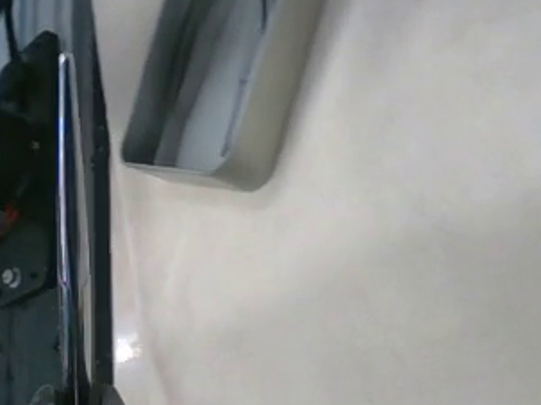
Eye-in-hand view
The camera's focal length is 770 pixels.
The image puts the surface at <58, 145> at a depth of 477 millimeters.
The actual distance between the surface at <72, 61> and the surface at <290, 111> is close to 225 millimeters.
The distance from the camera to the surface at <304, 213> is 354 millimeters.
